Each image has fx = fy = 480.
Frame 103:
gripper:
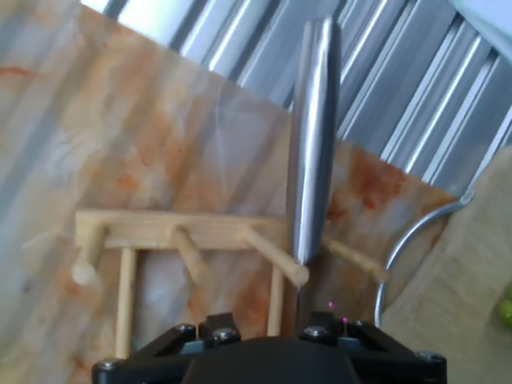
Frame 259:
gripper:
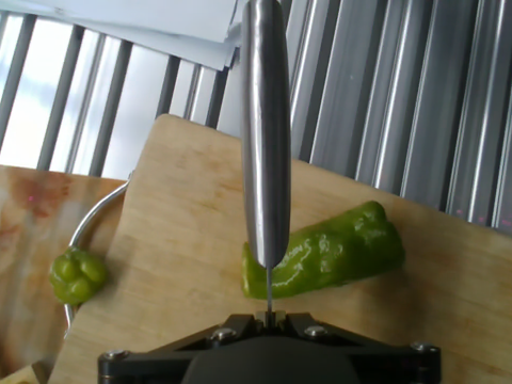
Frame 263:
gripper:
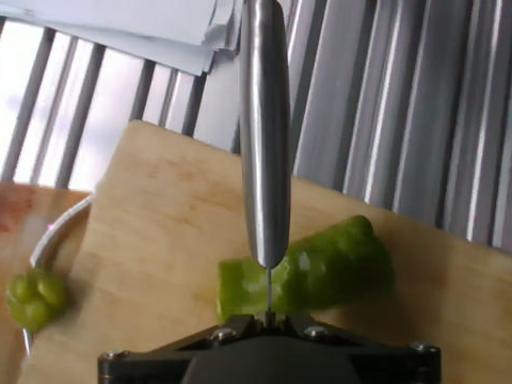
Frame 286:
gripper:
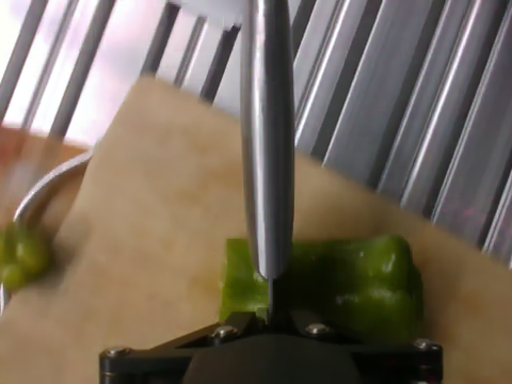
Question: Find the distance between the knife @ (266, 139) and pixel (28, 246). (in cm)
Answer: 19.4

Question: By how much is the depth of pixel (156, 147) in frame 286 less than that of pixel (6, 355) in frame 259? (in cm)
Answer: 7.4

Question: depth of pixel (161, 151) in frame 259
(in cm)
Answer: 36.9

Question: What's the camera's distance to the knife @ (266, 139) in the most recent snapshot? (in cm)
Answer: 14.7

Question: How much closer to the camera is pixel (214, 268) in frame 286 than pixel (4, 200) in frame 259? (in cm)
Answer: 8.9

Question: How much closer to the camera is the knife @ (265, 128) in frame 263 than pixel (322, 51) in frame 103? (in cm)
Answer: 9.7

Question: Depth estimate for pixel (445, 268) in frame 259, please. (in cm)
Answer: 36.2

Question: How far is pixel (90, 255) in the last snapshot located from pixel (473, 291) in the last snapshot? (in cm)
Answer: 23.0

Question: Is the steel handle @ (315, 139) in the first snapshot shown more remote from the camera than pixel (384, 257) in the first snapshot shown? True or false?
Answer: False

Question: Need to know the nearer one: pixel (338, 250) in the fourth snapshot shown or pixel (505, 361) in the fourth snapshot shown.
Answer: pixel (338, 250) in the fourth snapshot shown

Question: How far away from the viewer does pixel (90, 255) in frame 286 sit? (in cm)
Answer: 29.6

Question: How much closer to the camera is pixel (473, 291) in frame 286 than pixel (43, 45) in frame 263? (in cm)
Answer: 9.3

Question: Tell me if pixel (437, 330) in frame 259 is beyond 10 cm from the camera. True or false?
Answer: True

